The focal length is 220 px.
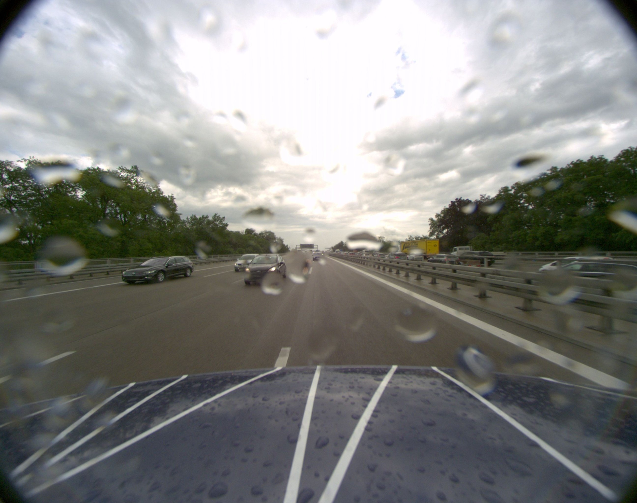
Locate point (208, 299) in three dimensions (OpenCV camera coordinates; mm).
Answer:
(-4138, 1676, 8340)

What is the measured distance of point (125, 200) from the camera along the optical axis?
3007 centimetres

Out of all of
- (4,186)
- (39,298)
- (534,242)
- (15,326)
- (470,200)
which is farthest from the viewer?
(470,200)

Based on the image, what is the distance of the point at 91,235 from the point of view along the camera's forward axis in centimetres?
2230

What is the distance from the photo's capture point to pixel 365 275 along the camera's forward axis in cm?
1390

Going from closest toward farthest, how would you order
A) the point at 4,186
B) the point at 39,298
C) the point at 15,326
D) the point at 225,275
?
the point at 15,326, the point at 39,298, the point at 225,275, the point at 4,186

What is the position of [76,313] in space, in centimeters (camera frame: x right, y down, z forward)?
(-739, 179, 678)

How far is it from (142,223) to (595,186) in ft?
215

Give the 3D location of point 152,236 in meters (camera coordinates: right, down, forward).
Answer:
(-25.94, -2.76, 34.58)

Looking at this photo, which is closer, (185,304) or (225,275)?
(185,304)

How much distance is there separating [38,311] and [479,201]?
82983 mm

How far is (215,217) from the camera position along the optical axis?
48.2m

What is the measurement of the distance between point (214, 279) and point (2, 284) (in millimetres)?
11533

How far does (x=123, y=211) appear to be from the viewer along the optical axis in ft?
107

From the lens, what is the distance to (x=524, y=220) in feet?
137

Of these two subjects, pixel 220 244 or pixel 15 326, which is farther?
pixel 220 244

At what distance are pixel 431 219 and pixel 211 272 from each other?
75808mm

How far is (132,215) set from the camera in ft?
103

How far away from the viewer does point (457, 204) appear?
2498 inches

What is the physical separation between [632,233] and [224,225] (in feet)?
199

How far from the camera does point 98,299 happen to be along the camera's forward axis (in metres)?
8.78

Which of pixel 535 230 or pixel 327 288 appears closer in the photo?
pixel 327 288

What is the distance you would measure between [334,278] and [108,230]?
28948mm
